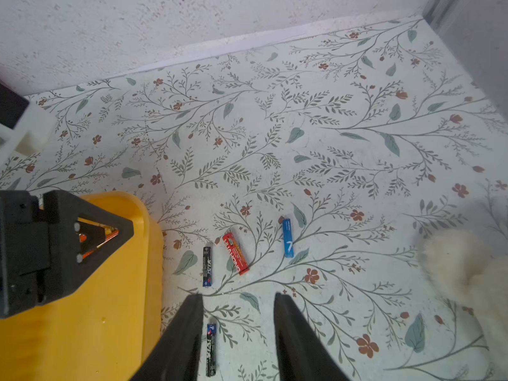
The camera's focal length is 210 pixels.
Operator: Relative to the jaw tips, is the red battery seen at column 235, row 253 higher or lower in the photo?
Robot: The red battery seen at column 235, row 253 is higher in the photo.
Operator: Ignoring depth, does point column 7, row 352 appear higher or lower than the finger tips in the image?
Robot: In the image, point column 7, row 352 appears lower than the finger tips.
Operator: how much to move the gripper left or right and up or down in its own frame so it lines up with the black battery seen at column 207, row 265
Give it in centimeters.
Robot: You'd move 3.7 centimeters left and 10.4 centimeters down.
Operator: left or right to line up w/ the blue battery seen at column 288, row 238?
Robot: Pretty sure it's right.
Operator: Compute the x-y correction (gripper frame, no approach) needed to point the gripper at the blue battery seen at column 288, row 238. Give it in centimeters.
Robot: Move the gripper 5.9 centimeters right and 7.7 centimeters down.
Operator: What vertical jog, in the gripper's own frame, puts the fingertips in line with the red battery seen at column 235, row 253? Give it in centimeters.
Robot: The gripper's vertical error to the red battery seen at column 235, row 253, expressed in its own frame, is 9.0 centimeters down.
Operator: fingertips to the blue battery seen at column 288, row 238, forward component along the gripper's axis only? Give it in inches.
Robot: About 5.5 inches.
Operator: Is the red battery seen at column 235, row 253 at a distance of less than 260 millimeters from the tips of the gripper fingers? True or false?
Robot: true
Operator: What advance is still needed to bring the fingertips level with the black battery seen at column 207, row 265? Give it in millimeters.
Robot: Approx. 125 millimeters.
